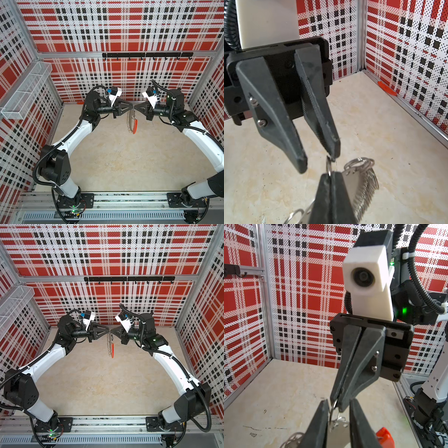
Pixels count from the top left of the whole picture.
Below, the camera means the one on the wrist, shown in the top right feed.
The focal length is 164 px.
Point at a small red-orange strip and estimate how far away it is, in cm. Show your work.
Location: (386, 88)
Opposite edges: (377, 81), (395, 96)
Apparent size = √((395 - 377)² + (96 - 81)²) = 23 px
Actual size ≈ 10.7 cm
Distance = focal length × actual size / apparent size = 164 × 10.7 / 23 = 76.3 cm
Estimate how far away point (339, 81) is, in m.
0.805
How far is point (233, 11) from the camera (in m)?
0.129
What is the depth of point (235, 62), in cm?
12.0
